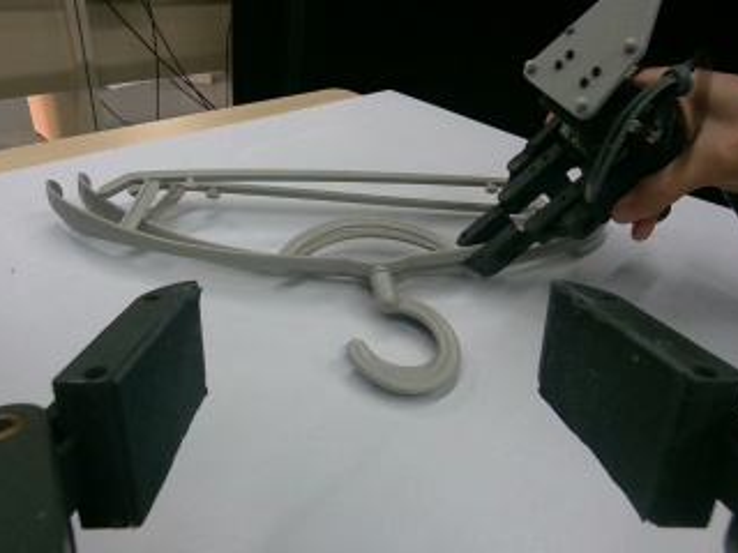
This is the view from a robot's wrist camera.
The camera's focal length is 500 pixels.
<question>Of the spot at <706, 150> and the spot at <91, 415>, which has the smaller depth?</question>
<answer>The spot at <91, 415> is closer.</answer>
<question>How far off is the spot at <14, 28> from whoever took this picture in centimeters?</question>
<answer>It's about 127.4 centimeters away.</answer>
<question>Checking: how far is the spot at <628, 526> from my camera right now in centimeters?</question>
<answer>About 21.8 centimeters.</answer>
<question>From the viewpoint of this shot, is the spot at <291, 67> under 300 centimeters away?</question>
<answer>yes</answer>
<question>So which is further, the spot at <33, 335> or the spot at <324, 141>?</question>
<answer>That's the spot at <324, 141>.</answer>
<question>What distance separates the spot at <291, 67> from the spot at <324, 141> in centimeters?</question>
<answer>Looks like 105.1 centimeters.</answer>
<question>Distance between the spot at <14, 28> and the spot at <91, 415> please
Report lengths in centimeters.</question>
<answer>Straight line: 167.3 centimeters.</answer>
